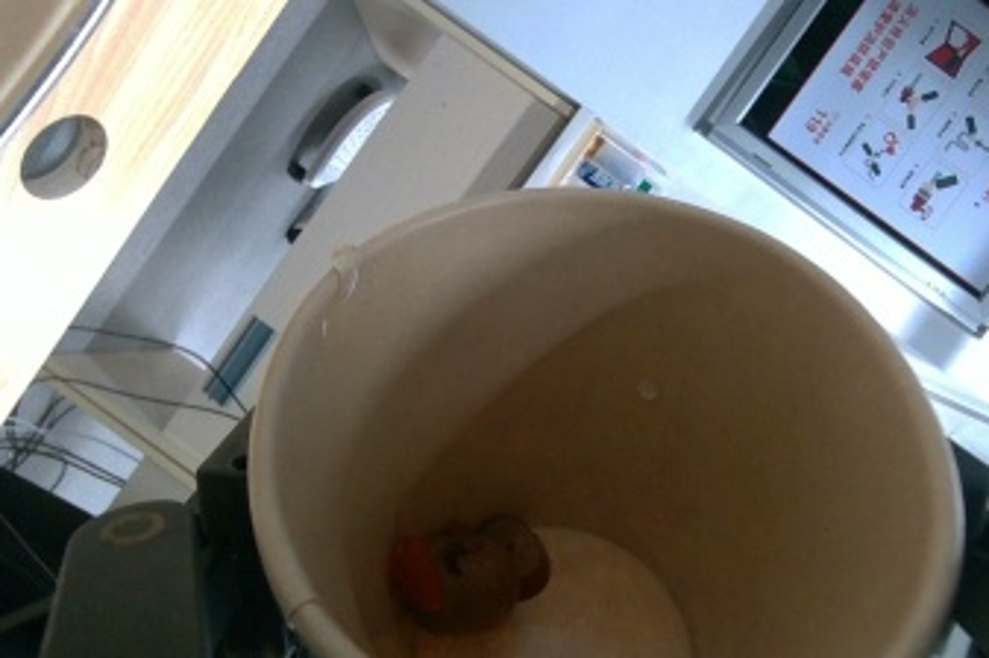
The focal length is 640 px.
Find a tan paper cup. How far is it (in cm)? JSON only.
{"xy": [573, 359], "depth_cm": 12.2}
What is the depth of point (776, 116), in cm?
140.3
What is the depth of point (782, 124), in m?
1.404
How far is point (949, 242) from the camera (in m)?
1.416
